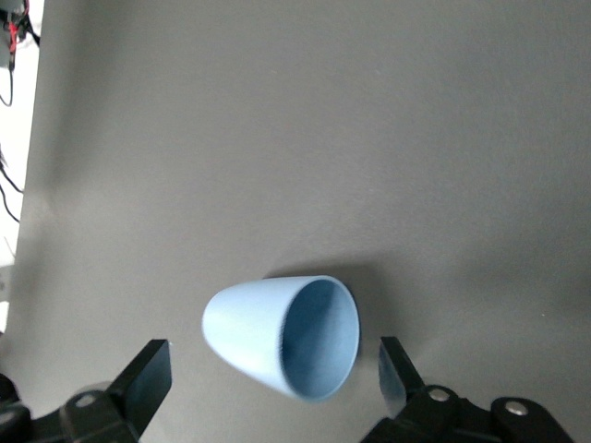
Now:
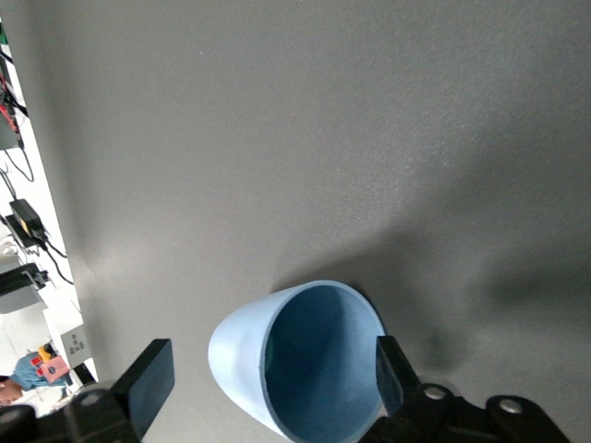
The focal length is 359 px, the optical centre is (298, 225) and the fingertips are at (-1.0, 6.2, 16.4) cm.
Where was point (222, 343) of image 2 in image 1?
[224, 314]
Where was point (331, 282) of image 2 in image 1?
[331, 279]
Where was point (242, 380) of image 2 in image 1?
[248, 348]
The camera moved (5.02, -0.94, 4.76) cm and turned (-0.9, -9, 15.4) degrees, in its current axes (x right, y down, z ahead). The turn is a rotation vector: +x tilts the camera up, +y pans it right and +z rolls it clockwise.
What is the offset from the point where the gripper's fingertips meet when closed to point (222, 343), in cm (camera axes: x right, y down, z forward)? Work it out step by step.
Same point in image 1: (224, 314)
Lens distortion: small
Corrected for the turn = (224, 314) rotated by (0.9, 9, -15.4) degrees = (306, 316)
Shift in x = 306 − 222 = 84 px
Pixels from centre = 306 − 298 = 8 px
Depth = (focal length × move right − pixels from centre × move ahead) ÷ shift = (359 × 5.02 − 8 × 4.76) ÷ 84 = (1802.18 − 38.08) ÷ 84 = 1764.1 ÷ 84 = 21.0 cm
Right of the camera = (x − centre x) × depth ÷ focal length = (222 − 298) × 21.0 ÷ 359 = -4.4 cm
Down from the camera = (y − centre y) × depth ÷ focal length = (343 − 225) × 21.0 ÷ 359 = 6.9 cm
Offset = (right, down, depth) − fingertips = (-4.4, 6.9, 21.0) − (-1.0, 6.2, 16.4) = (-3.4, 0.7, 4.6) cm
Between the fingers? no
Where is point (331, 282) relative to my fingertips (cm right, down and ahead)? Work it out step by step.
Same point in image 1: (331, 279)
Lens distortion: small
Corrected for the turn = (331, 279) rotated by (0.9, 9, -15.4) degrees = (401, 256)
Shift in x = 401 − 331 = 70 px
Pixels from centre = 401 − 298 = 103 px
Depth = (focal length × move right − pixels from centre × move ahead) ÷ shift = (359 × 5.02 − 103 × 4.76) ÷ 70 = (1802.18 − 490.28) ÷ 70 = 1311.9 ÷ 70 = 18.7 cm
Right of the camera = (x − centre x) × depth ÷ focal length = (331 − 298) × 18.7 ÷ 359 = 1.7 cm
Down from the camera = (y − centre y) × depth ÷ focal length = (282 − 225) × 18.7 ÷ 359 = 3.0 cm
Offset = (right, down, depth) − fingertips = (1.7, 3.0, 18.7) − (-1.0, 6.2, 16.4) = (2.7, -3.2, 2.3) cm
Between the fingers? no
